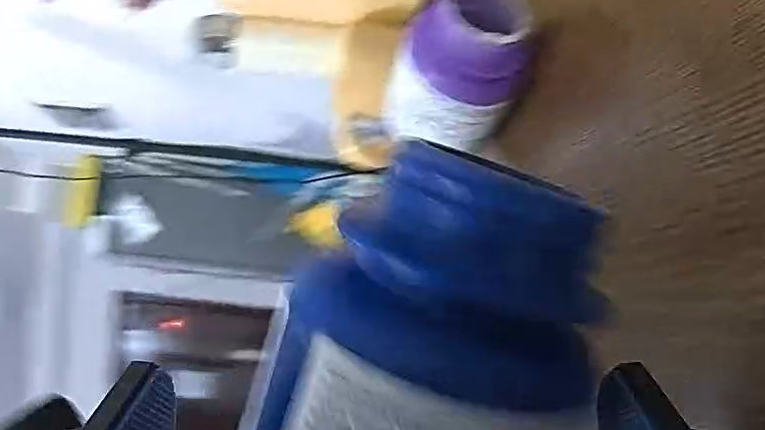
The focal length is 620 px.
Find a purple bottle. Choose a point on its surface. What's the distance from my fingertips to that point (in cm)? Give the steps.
Where the fingertips would meet: at (392, 367), depth: about 12.9 cm
Purple bottle: at (459, 75), depth: about 28.3 cm
Ahead = object depth - fingertip depth = 28.3 - 12.9 = 15.4 cm
Right of the fingertips: about 3.2 cm
Down from the fingertips: about -9.3 cm
Distance = sqrt(ahead^2 + right^2 + down^2) = sqrt(15.4^2 + 3.2^2 + (-9.3)^2) = 18.3 cm
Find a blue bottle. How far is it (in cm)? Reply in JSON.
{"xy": [432, 378], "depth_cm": 9.4}
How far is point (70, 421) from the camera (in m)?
0.18
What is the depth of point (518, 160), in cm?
29.9
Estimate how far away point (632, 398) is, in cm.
9.8
